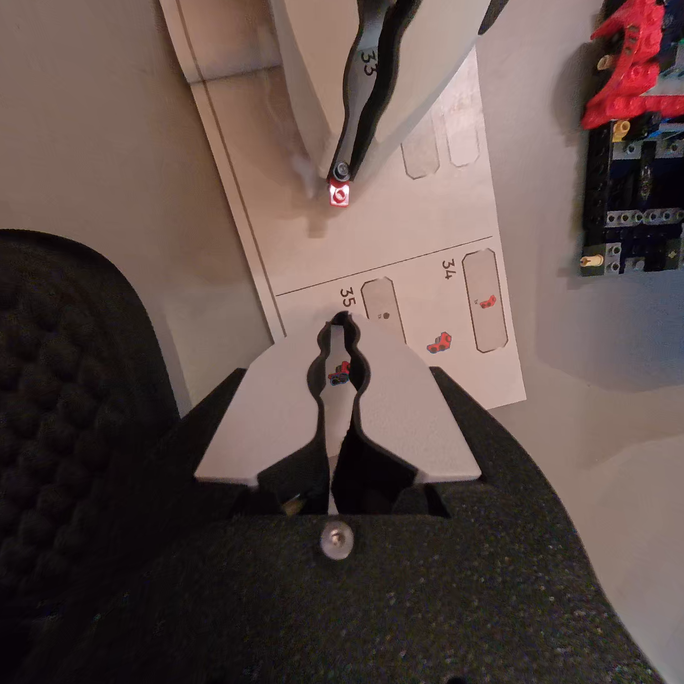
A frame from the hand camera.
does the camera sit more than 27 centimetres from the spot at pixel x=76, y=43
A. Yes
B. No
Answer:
B. No
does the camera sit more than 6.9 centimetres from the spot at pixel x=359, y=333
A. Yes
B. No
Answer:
A. Yes
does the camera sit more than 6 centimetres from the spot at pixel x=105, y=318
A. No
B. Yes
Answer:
B. Yes
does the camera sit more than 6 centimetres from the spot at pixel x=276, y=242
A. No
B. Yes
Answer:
B. Yes
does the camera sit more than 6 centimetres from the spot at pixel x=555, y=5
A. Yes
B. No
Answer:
A. Yes
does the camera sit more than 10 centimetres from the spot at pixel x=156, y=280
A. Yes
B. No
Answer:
A. Yes
